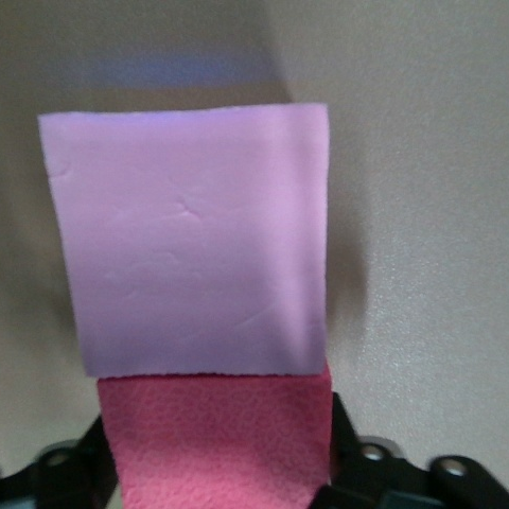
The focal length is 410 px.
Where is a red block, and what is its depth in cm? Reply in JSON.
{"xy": [220, 445], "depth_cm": 10.6}
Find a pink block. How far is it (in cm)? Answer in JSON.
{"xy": [194, 239], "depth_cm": 9.1}
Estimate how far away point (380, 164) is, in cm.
14.2
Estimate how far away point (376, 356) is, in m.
0.163
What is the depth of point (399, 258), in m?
0.151
